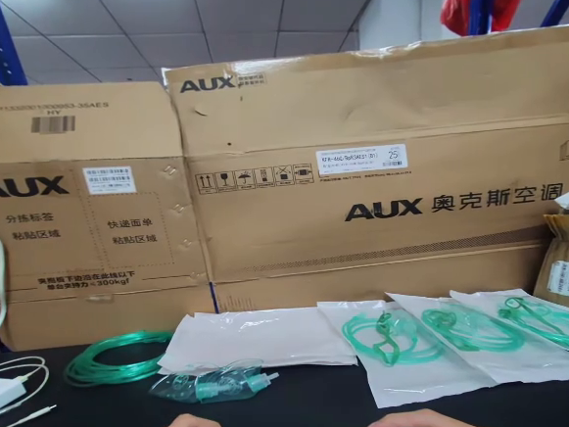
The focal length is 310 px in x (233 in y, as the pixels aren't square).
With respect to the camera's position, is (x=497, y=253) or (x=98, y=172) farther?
(x=497, y=253)

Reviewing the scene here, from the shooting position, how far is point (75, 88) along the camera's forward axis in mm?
542

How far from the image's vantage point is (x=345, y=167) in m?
0.50

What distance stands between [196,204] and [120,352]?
1.100 ft

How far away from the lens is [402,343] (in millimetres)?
388

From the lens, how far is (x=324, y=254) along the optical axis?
1.641 ft

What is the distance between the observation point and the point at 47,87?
1.772ft

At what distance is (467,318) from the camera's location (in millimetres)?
443

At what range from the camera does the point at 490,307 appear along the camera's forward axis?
18.78 inches

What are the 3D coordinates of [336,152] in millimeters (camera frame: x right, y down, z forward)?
(82, -120, 508)

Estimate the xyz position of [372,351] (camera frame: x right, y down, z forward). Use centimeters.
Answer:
(11.7, 23.9, 36.6)

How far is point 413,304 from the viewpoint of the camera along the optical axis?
490mm

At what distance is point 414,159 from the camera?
20.18 inches

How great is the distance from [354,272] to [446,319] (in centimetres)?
17.1

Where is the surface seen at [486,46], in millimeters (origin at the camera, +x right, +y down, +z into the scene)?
(300, -319, 524)

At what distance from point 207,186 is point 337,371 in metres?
0.40

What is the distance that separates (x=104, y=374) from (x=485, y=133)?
729 millimetres

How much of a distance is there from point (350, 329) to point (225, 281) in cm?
22.8

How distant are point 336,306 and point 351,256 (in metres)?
0.12
